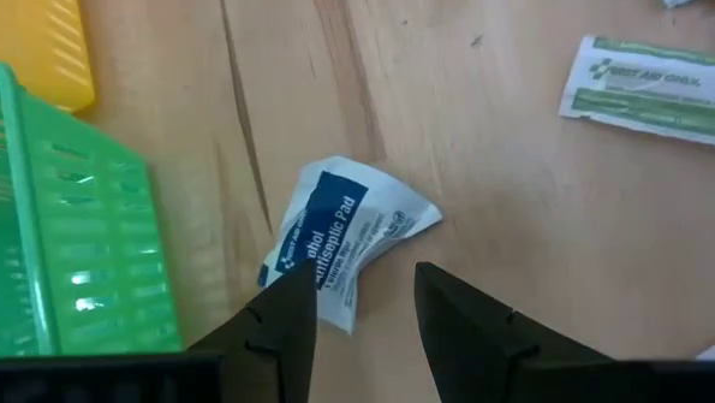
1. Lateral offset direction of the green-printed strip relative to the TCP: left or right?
Right
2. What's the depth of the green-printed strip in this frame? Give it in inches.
Around 3.9 inches
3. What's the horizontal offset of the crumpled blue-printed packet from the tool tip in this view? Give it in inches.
Left: 0.3 inches
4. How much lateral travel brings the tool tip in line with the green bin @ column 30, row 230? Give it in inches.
Left: 3.1 inches
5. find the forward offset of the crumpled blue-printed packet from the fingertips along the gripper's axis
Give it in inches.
Around 0.6 inches
